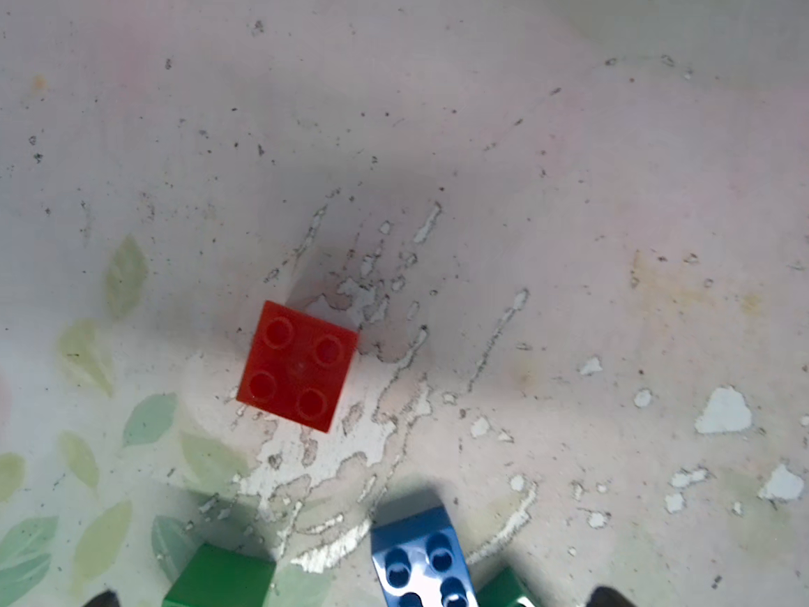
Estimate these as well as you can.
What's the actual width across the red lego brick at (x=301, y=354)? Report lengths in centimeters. 3.1 centimeters
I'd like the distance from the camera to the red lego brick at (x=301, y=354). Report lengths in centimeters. 14.8 centimeters
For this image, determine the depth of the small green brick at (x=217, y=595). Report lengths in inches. 6.5 inches
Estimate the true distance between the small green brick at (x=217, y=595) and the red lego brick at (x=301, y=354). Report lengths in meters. 0.086 meters
